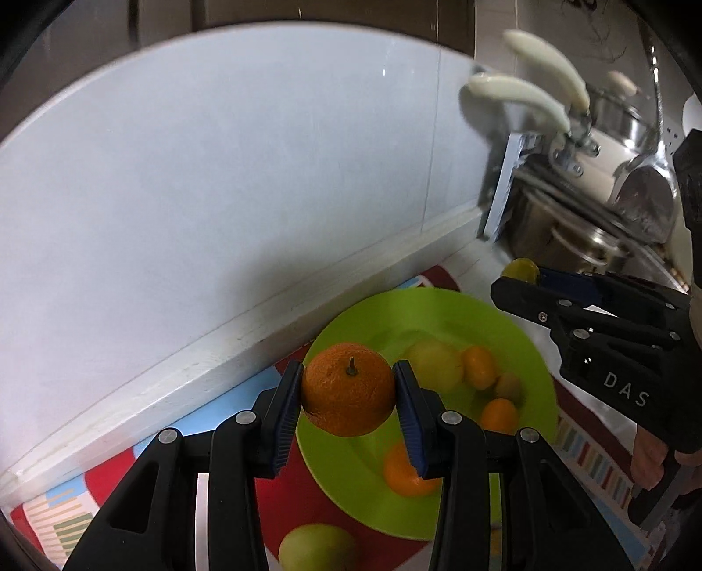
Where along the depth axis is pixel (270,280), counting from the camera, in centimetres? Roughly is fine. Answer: 19 centimetres from the camera.
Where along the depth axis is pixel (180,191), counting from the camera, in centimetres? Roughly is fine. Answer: 11 centimetres from the camera.
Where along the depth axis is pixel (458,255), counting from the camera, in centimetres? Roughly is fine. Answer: 33 centimetres from the camera.
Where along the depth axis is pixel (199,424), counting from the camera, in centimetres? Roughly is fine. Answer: 18 centimetres from the camera.
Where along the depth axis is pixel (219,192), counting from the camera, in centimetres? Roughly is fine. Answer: 13 centimetres from the camera.
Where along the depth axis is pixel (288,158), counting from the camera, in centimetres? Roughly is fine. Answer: 14 centimetres from the camera.
